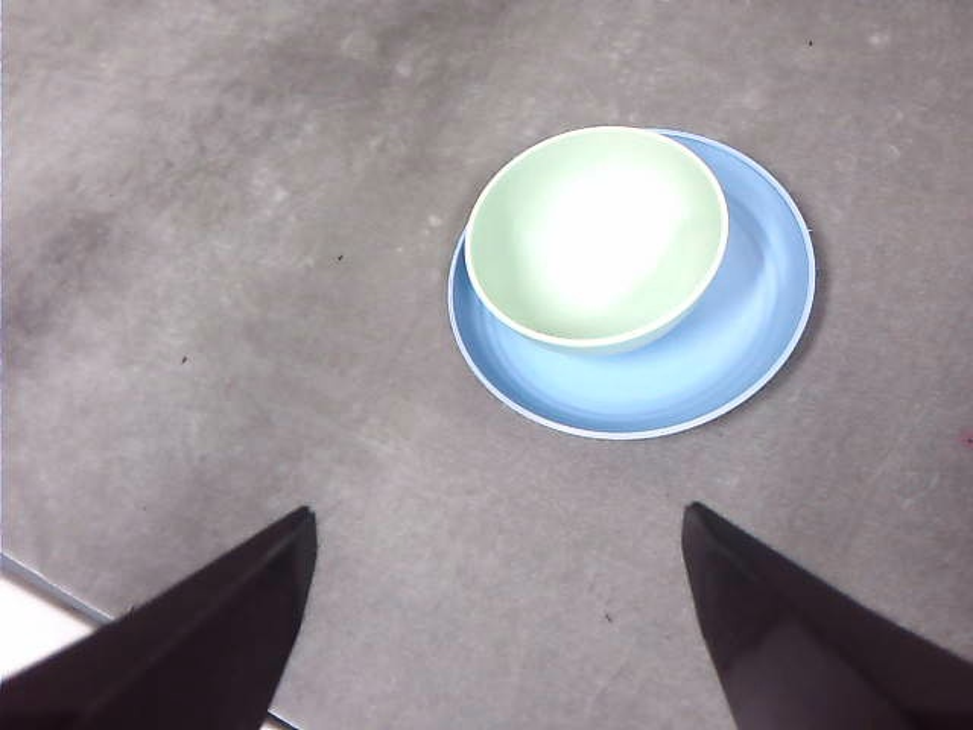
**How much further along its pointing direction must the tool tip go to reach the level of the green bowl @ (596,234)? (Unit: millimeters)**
Around 319 millimeters to go.

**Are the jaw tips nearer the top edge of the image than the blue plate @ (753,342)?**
No.

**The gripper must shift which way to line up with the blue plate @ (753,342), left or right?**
My answer: right.

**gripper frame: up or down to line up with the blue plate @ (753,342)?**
Move the gripper down.

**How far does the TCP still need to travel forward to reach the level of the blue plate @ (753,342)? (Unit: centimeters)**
About 24 centimeters along the axis.

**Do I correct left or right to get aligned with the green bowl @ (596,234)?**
The answer is right.

